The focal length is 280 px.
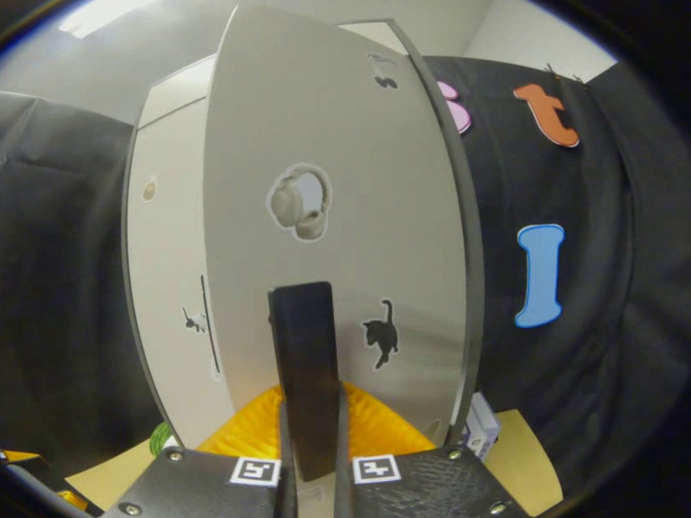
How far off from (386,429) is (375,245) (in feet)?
0.350

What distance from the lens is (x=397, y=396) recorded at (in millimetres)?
155

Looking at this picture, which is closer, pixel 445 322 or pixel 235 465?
pixel 235 465

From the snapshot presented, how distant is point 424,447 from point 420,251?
118 millimetres

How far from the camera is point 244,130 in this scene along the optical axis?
122 mm

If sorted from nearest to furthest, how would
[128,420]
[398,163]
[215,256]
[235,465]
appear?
[235,465] < [215,256] < [398,163] < [128,420]

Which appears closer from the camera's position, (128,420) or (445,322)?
(445,322)

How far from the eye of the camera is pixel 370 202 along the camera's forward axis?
15.1 centimetres

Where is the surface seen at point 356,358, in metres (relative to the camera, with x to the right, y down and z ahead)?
(0.008, 0.066, 0.148)

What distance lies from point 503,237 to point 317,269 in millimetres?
424

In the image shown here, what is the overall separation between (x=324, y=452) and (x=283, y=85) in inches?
9.66

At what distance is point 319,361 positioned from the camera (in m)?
0.116

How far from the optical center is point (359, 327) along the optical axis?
0.484 ft

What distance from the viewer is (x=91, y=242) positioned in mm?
331

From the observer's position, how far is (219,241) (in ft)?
0.377

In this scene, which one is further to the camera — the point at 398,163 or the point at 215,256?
the point at 398,163

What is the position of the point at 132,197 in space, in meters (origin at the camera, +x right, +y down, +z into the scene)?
(-0.144, -0.052, 0.138)

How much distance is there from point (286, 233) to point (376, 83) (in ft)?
0.471

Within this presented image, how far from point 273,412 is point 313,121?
0.177 m

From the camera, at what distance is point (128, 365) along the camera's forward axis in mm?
331

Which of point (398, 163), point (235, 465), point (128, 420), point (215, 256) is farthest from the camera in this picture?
point (128, 420)

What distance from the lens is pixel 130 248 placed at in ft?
0.452

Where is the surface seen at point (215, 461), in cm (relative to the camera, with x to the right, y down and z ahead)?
(-3.8, 7.0, 5.2)
